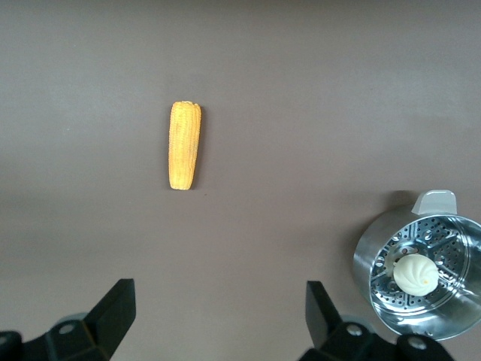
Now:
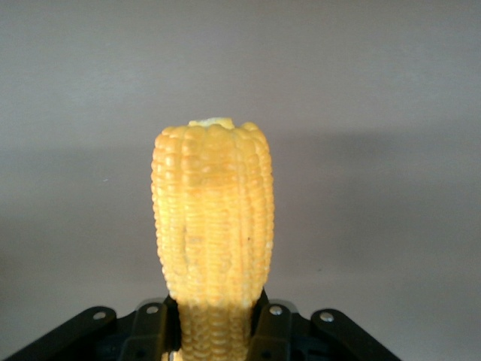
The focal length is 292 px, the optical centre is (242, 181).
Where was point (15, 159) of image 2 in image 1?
[10, 114]
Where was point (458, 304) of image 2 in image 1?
[295, 221]
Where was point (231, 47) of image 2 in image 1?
[147, 51]
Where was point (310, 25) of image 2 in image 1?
[192, 41]
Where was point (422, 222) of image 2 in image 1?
[267, 163]
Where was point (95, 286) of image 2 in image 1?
[56, 203]
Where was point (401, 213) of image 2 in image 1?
[253, 157]
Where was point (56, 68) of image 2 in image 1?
[42, 58]
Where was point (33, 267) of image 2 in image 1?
[15, 188]
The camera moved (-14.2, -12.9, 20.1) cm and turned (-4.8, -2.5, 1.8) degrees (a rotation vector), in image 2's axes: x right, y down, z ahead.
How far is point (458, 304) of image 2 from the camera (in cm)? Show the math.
In image 1: (295, 221)
Lens distortion: small
Without the rotation = (295, 221) rotated by (4.8, 2.5, -1.8) degrees = (309, 195)
Parallax in x = 309 − 458 = -149 px
Pixels from centre = 309 − 242 = 67 px
Depth = (focal length × move right − pixels from centre × move ahead) ÷ parallax = (292 × (-14.2) − 67 × 20.1) ÷ (-149) = (-4146.4 − 1346.7) ÷ (-149) = -5493.1 ÷ (-149) = 36.9 cm
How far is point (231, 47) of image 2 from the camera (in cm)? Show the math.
In image 1: (147, 51)
Lens distortion: small
Without the rotation = (147, 51) rotated by (4.8, 2.5, -1.8) degrees = (153, 26)
Parallax in x = 153 − 231 = -78 px
Pixels from centre = 153 − 242 = -89 px
Depth = (focal length × move right − pixels from centre × move ahead) ÷ parallax = (292 × (-14.2) − (-89) × 20.1) ÷ (-78) = (-4146.4 − (-1788.9)) ÷ (-78) = -2357.5 ÷ (-78) = 30.2 cm
